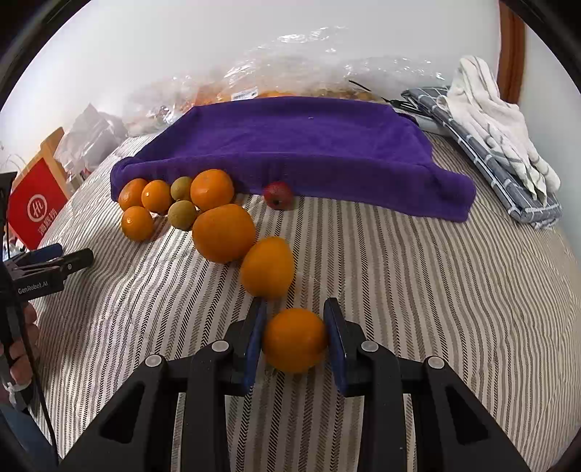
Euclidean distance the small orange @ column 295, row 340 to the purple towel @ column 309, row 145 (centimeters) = 22.4
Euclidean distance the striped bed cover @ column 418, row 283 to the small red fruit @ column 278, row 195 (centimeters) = 12.4
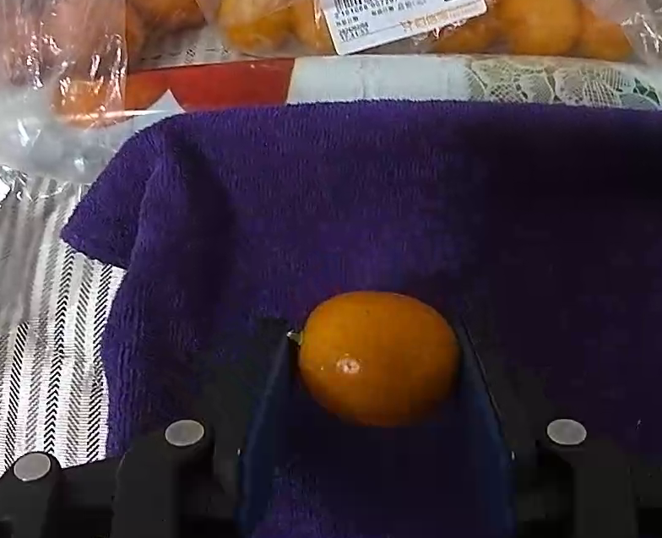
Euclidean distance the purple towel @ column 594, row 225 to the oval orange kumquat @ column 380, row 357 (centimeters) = 8.8
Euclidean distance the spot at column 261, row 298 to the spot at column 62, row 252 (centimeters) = 8.0
